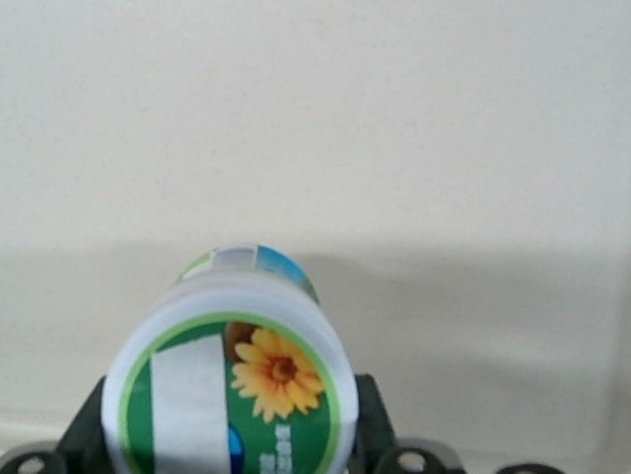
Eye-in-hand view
- What's the depth of point 169,13 in this frame? A rough figure will do.
- 0.25 m
- Depth reading at point 576,284? A rough figure will do.
- 0.28 m
- If I'm looking through this camera, how far away is point 328,284? A rough figure will do.
- 0.28 m
- Any idea how far point 328,284 is from point 576,284? A rough figure will do.
- 0.11 m
